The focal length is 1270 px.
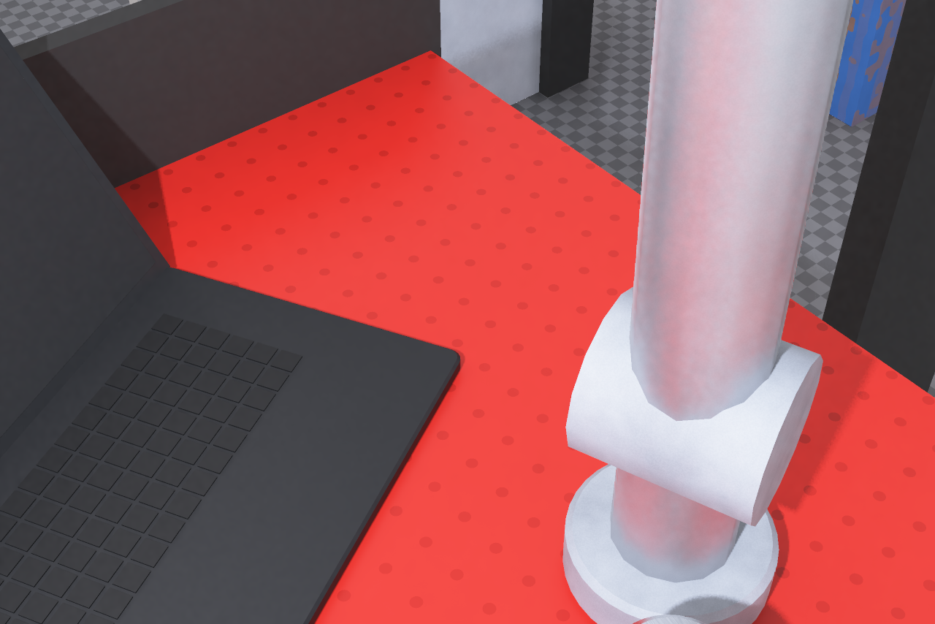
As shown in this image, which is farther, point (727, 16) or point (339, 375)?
point (339, 375)

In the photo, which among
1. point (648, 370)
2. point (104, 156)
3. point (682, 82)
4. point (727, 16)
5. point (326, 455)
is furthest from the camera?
point (104, 156)

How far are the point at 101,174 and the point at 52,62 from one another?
100mm

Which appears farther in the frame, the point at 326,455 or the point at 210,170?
the point at 210,170

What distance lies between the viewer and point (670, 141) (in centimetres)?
50.9

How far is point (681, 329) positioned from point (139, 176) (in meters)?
0.601

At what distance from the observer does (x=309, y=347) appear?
34.71 inches

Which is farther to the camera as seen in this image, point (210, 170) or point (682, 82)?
point (210, 170)

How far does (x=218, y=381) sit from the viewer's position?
2.814ft

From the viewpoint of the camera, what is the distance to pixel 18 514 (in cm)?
77.8

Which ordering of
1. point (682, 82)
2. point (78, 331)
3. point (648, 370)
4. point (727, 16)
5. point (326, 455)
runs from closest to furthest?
point (727, 16), point (682, 82), point (648, 370), point (326, 455), point (78, 331)

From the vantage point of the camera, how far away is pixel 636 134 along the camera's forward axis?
8.698 feet

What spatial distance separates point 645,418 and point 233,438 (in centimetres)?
30.8

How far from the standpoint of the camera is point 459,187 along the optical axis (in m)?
1.029

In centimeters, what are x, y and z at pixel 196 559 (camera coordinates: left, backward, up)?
(16.0, -75.5, -14.6)

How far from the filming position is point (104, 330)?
889mm

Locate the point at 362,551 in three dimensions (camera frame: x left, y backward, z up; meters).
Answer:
(0.064, -0.773, -0.145)

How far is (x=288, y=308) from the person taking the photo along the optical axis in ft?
2.985

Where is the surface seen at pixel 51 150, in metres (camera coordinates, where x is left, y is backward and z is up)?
(0.284, -0.870, 0.110)

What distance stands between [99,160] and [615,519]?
52.6 centimetres

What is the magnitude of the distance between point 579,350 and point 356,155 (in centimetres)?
28.5

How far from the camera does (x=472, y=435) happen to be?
0.839 metres

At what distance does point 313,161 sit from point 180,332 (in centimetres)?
22.7
